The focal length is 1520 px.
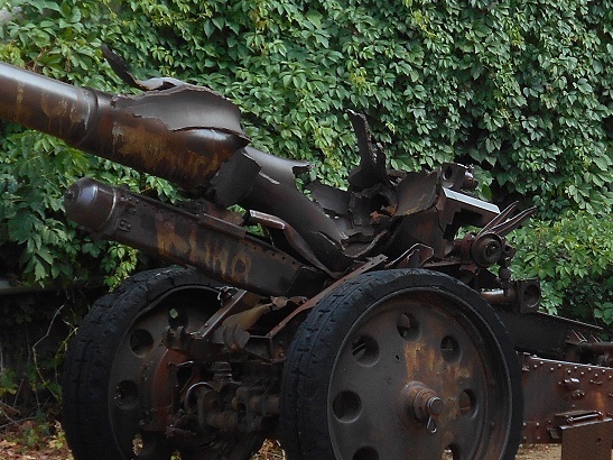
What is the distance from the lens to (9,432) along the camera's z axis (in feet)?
32.6

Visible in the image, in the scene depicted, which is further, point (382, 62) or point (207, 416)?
point (382, 62)

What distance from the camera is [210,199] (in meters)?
6.64

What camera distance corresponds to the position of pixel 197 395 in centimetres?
690

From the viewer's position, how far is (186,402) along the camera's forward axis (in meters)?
6.94

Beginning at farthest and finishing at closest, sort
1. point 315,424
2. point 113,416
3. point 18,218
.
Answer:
point 18,218 → point 113,416 → point 315,424

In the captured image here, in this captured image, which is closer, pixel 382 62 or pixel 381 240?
pixel 381 240

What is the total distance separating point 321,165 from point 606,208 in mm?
2683

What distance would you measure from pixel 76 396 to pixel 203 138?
1.38 metres

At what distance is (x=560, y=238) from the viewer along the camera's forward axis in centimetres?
1038

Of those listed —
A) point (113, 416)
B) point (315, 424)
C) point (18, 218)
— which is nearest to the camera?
point (315, 424)

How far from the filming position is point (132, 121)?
20.9ft

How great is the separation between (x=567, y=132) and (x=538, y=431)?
547 cm

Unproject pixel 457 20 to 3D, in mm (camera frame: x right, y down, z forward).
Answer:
(1158, -1603, 11598)

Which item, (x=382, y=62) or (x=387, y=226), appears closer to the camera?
(x=387, y=226)

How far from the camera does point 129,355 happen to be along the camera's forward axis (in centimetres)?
720

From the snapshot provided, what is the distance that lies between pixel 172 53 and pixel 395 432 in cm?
485

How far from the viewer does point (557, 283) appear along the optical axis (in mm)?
10325

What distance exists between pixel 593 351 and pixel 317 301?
1991mm

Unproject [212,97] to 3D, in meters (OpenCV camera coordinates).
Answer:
(-0.41, -0.58, 6.74)

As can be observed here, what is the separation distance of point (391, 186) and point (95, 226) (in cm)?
149

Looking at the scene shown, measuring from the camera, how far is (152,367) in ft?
23.2

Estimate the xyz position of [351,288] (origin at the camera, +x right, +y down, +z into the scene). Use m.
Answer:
(0.18, 0.24, 6.17)
